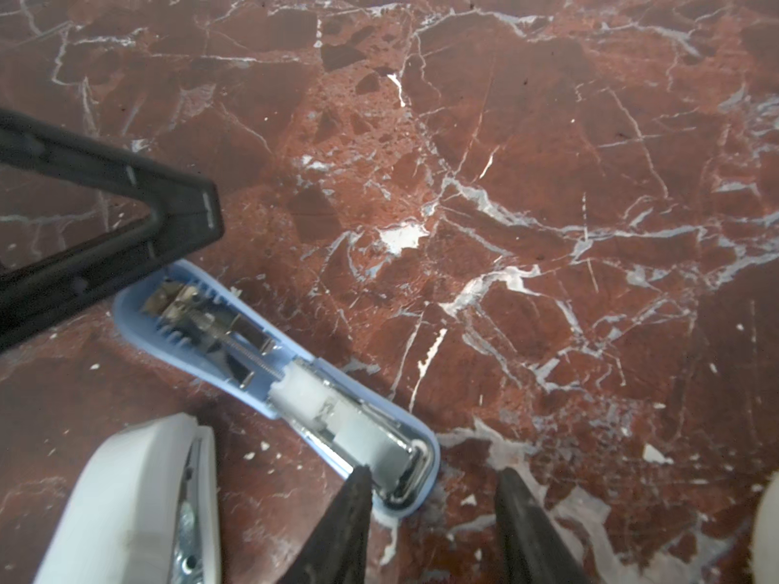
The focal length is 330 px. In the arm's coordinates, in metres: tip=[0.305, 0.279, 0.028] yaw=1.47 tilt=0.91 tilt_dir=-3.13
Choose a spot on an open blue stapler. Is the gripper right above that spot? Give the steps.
Open blue stapler: pixel (276, 365)
Going straight down, the gripper lands at: (430, 480)
Gap right in the picture ≈ -0.052 m
Gap up in the picture ≈ 0.034 m
Picture right, in the arm's axes = (cos(yaw), sin(yaw)) = (cos(1.47), sin(1.47)) = (0.101, 0.995)
Picture up, in the arm's axes = (-sin(yaw), cos(yaw)) = (-0.995, 0.101)
Move = gap right * picture right + gap up * picture up = -0.052 * (0.101, 0.995) + 0.034 * (-0.995, 0.101) = (-0.039, -0.048) m
New position = tip + move = (0.305, 0.279) + (-0.039, -0.048) = (0.266, 0.231) m
Distance to move = sqrt((-0.039)^2 + (-0.048)^2) = 0.062 m
Lined up (within 0.02 m)? 0.062 >= 0.02, so no
